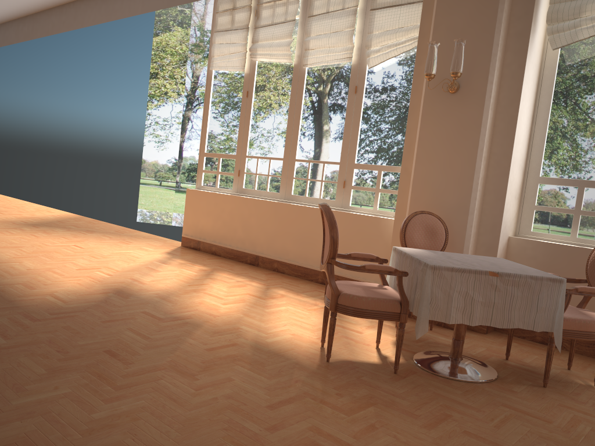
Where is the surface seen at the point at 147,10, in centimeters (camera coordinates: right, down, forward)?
(-238, -348, 817)

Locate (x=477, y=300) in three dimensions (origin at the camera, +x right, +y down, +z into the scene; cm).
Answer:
(97, 39, 279)

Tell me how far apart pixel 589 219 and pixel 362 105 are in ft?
7.96

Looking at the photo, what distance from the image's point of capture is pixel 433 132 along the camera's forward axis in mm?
4300

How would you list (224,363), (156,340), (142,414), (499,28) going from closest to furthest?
(142,414)
(224,363)
(156,340)
(499,28)

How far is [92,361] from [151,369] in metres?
0.31

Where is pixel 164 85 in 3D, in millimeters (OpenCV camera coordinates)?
(-3263, -3545, 12661)

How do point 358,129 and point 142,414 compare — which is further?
point 358,129

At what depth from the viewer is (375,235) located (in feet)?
16.6

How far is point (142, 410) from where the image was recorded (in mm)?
2171

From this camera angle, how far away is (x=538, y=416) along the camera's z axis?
2.60 metres

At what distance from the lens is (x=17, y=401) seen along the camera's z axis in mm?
2125

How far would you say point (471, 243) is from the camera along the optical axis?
13.5 ft

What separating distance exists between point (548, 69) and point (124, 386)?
392 cm

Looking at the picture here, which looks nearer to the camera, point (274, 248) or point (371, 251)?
point (371, 251)

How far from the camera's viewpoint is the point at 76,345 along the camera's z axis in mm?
2841

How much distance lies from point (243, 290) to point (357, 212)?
1489mm

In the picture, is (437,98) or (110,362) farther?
(437,98)

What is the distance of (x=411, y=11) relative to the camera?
4.94 metres

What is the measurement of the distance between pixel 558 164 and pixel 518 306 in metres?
1.85

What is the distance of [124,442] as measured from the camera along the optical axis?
6.25 ft

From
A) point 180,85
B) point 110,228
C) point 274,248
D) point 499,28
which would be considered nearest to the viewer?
point 499,28

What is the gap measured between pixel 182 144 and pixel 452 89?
31.5 feet
